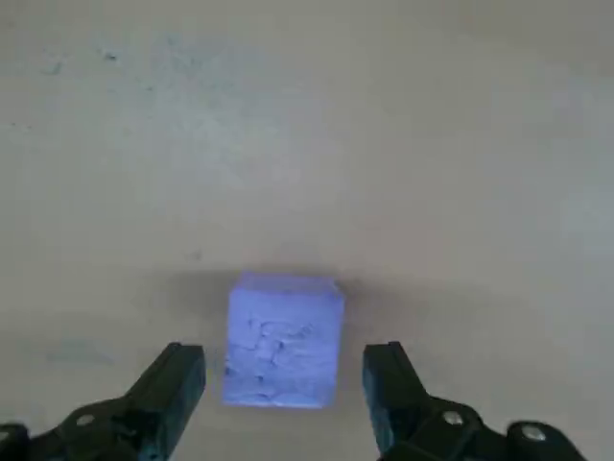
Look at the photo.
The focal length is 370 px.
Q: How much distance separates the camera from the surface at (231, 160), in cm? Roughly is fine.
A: around 24 cm
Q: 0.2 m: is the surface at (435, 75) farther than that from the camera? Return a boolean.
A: true
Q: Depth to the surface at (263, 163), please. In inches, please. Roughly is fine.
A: around 9 in
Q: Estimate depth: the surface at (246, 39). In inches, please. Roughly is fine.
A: around 9 in
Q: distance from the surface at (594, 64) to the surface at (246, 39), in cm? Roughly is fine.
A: around 24 cm
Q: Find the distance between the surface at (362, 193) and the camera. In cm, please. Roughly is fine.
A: around 24 cm
